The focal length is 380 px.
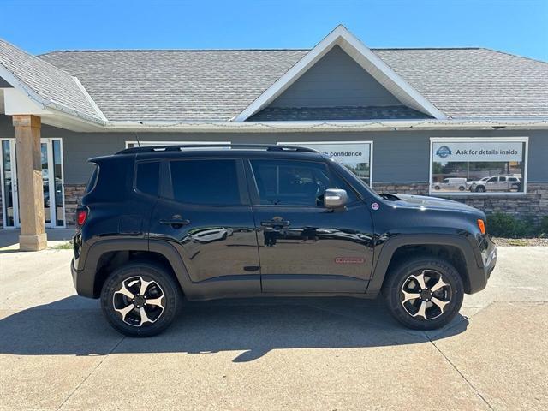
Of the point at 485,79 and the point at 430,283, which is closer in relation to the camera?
the point at 430,283

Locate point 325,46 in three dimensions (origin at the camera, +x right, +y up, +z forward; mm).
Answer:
(1391, 4265, 10125)

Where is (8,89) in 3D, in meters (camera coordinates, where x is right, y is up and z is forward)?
(-5.35, 2.34, 7.59)

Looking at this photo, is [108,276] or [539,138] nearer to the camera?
[108,276]

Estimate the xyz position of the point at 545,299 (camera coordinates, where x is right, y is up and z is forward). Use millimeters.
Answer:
(3501, -1211, 4871)

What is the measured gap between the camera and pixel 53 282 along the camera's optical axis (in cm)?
581

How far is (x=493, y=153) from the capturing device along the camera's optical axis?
35.3 feet

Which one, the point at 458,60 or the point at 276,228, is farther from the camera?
the point at 458,60

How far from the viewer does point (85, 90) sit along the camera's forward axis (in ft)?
37.0

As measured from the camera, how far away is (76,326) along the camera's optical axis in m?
4.18

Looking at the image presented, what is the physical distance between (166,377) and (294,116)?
26.6ft

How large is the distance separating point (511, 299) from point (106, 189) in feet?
16.7

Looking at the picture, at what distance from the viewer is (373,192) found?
158 inches

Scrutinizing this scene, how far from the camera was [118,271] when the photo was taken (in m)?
3.82

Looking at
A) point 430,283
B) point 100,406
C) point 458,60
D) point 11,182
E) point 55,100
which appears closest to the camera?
point 100,406

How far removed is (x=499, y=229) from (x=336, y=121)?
4969 millimetres

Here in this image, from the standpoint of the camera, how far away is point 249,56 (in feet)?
47.0

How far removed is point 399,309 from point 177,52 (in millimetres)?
13955

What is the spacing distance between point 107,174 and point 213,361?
7.17 feet

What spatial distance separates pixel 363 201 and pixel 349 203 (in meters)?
0.14

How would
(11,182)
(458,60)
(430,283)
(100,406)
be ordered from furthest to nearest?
(458,60), (11,182), (430,283), (100,406)

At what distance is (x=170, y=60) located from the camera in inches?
551

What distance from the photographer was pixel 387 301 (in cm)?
394
